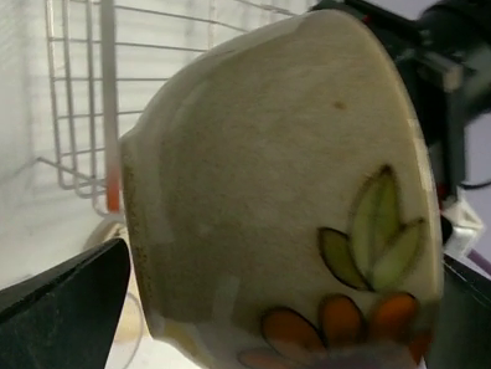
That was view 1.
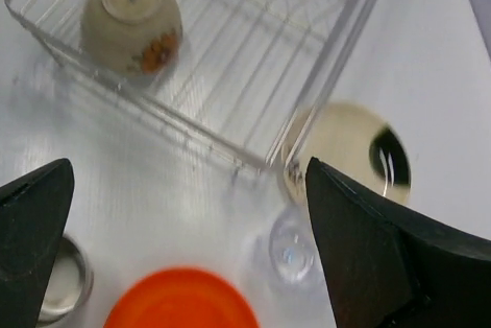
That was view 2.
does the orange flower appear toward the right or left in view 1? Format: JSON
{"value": "right"}

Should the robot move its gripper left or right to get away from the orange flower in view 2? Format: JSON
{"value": "right"}

